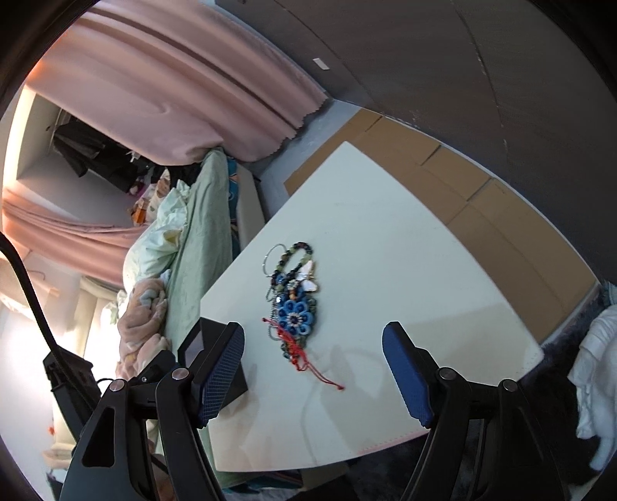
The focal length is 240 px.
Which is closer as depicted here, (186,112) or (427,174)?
(427,174)

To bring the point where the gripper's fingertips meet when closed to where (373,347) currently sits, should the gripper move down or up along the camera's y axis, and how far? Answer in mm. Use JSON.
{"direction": "down", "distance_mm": 34}

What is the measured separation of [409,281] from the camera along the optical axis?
0.188 metres

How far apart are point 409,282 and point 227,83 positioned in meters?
1.541

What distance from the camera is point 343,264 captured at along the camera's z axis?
0.250 m

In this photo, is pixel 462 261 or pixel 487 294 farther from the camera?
pixel 462 261

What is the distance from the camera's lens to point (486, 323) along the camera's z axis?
130 mm

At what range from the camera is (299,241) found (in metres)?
0.320

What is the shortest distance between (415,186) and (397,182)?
59.5cm

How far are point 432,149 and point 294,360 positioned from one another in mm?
859

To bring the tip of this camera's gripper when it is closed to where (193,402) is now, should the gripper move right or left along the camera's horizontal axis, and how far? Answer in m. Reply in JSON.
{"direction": "left", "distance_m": 0.041}

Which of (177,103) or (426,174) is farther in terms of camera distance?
(177,103)

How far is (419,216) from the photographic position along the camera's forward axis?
200 mm

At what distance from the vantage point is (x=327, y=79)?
109.4 cm

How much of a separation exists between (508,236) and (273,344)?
622mm

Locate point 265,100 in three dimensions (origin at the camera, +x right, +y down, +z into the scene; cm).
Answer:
(-29.8, -105.6, 123.3)

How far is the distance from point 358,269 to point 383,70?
78.0 cm

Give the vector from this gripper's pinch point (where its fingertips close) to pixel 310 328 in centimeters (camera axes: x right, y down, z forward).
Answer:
(-0.2, 3.0, 11.3)

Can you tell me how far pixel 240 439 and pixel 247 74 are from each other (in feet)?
5.484

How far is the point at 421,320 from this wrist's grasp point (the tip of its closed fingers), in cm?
9.4

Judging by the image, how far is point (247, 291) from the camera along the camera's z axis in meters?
0.364

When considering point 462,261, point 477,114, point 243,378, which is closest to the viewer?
point 462,261

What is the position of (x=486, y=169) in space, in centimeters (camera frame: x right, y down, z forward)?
(55.1, -30.1, 55.3)

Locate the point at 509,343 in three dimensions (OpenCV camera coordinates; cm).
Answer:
(13.3, 5.3, 11.2)

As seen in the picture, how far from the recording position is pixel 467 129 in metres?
0.490

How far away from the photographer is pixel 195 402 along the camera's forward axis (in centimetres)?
6.3

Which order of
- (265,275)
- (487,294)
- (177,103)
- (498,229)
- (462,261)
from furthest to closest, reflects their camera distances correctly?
(177,103), (498,229), (265,275), (462,261), (487,294)
